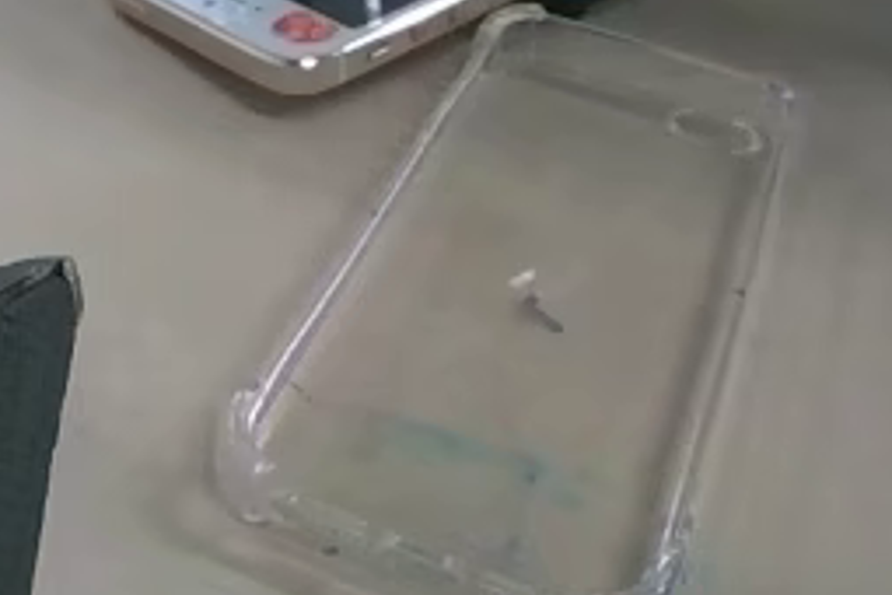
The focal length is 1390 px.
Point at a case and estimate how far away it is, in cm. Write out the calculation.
Position in the image: (473, 432)
Edges: (332, 270), (723, 389)
Span in pixels = √((723 − 332)² + (389 − 270)²) = 409 px
Real span ≈ 5.7 cm
Distance = focal length × real span ÷ span in pixels = 1390 × 5.7 ÷ 409 = 19.4 cm
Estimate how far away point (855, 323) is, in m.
0.207
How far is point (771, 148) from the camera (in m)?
0.239
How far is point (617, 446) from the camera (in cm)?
18.1
